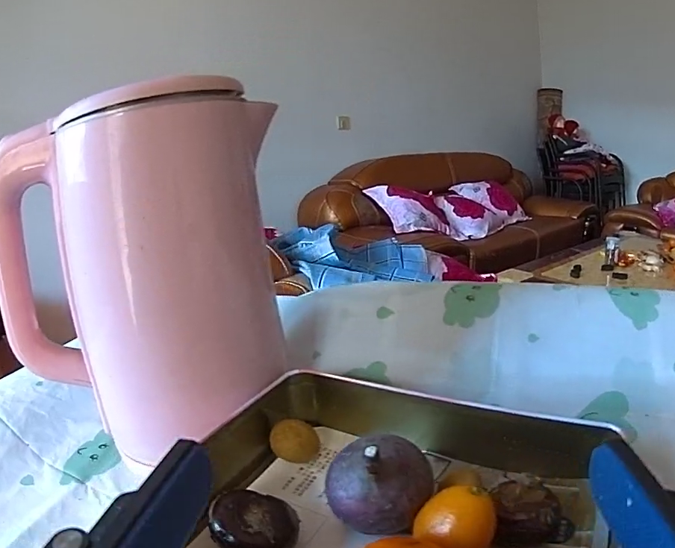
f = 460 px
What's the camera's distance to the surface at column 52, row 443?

Approximately 283 mm.

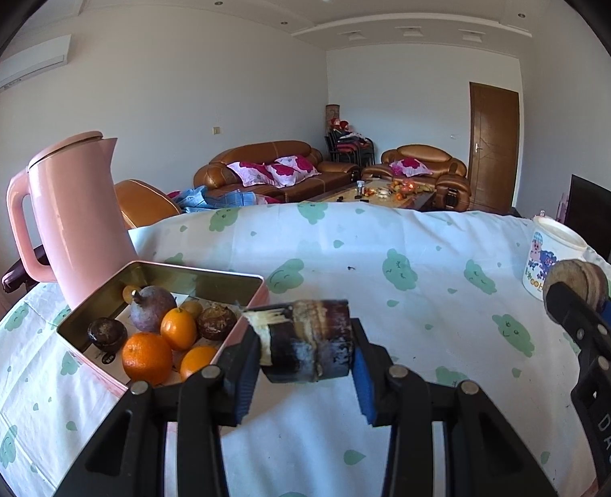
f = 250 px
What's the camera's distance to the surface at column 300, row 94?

Approximately 3490 mm.

